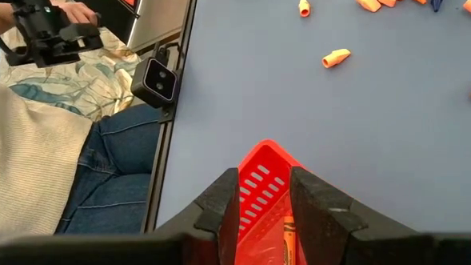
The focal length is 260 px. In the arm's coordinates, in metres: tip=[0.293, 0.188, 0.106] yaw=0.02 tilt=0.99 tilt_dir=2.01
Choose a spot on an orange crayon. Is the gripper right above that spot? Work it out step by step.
Orange crayon: at (287, 230)
Where the gripper would land: (334, 222)
Error right in the picture: about -0.032 m
Error up in the picture: about -0.004 m
Picture right, in the arm's axes = (cos(yaw), sin(yaw)) = (cos(0.02), sin(0.02)) = (1.000, 0.020)
Picture up, in the arm's axes = (-sin(yaw), cos(yaw)) = (-0.020, 1.000)
Move = error right * picture right + error up * picture up = -0.032 * (1.000, 0.020) + (-0.004) * (-0.020, 1.000) = (-0.032, -0.005) m
New position = tip + move = (0.293, 0.188) + (-0.032, -0.005) = (0.261, 0.183) m
Length of the move = sqrt((-0.032)^2 + (-0.005)^2) = 0.032 m
Lined up (within 0.02 m)? 0.032 >= 0.02, so no
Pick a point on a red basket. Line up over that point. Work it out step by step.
Red basket: at (266, 166)
Where the gripper would land: (334, 222)
Error right in the picture: about -0.032 m
Error up in the picture: about 0.037 m
Picture right, in the arm's axes = (cos(yaw), sin(yaw)) = (cos(0.02), sin(0.02)) = (1.000, 0.020)
Picture up, in the arm's axes = (-sin(yaw), cos(yaw)) = (-0.020, 1.000)
Move = error right * picture right + error up * picture up = -0.032 * (1.000, 0.020) + 0.037 * (-0.020, 1.000) = (-0.033, 0.036) m
New position = tip + move = (0.293, 0.188) + (-0.033, 0.036) = (0.260, 0.224) m
Length of the move = sqrt((-0.033)^2 + 0.036^2) = 0.049 m
Lined up to begin with (within 0.02 m)? 0.049 >= 0.02, so no
